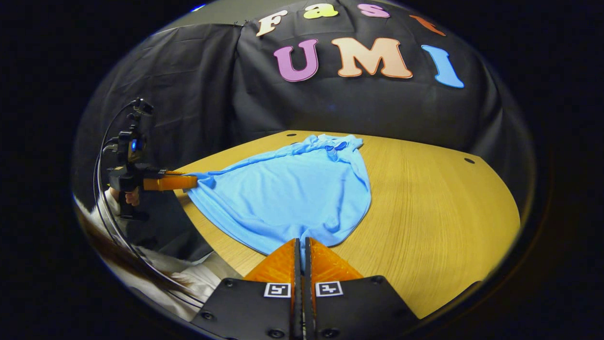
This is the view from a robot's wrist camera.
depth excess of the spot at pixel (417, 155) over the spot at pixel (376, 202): 7.0 inches
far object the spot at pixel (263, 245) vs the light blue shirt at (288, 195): the light blue shirt at (288, 195)
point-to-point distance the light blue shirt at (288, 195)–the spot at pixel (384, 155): 13.3 inches
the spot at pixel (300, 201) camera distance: 10.7 inches
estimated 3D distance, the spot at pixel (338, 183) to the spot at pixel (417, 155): 13.5 inches
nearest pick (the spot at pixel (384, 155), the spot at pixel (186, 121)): the spot at pixel (384, 155)
